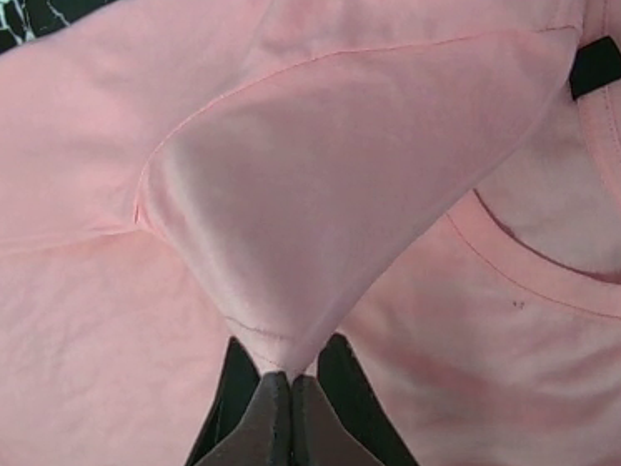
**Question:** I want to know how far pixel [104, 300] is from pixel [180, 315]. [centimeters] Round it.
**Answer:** 6cm

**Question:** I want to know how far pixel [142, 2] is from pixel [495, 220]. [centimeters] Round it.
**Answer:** 20cm

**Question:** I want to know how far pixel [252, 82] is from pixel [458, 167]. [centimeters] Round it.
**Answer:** 10cm

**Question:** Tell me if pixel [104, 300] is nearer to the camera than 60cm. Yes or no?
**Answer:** yes

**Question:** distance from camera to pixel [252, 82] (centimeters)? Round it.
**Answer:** 28cm

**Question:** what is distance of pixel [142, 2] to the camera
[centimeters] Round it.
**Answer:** 33cm

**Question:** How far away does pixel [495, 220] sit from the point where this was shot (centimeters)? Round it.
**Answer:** 28cm

